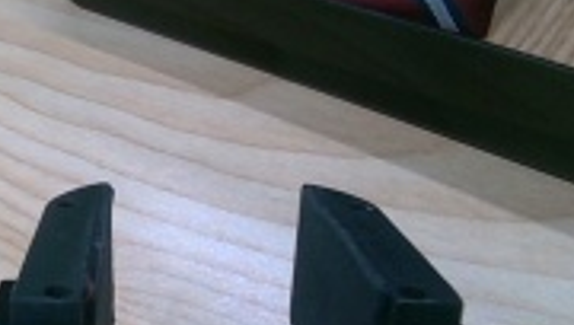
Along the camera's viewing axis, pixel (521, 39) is 18.8 centimetres out.
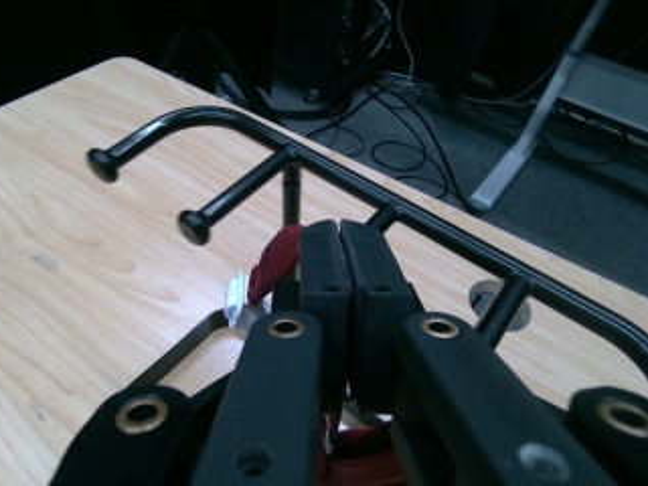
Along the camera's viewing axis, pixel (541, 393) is 31.6 centimetres out.
